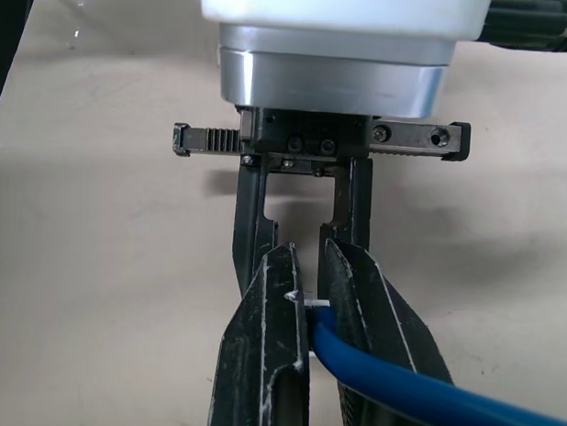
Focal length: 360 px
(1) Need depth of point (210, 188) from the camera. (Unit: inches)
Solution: approx. 6.4 inches
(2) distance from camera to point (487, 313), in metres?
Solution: approx. 0.142 metres
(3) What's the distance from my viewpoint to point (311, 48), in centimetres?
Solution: approx. 6.9 centimetres
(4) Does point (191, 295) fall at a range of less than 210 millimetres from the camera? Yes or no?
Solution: yes
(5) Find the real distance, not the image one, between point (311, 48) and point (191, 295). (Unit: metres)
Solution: approx. 0.108 metres
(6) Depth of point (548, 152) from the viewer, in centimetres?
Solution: approx. 16.7 centimetres
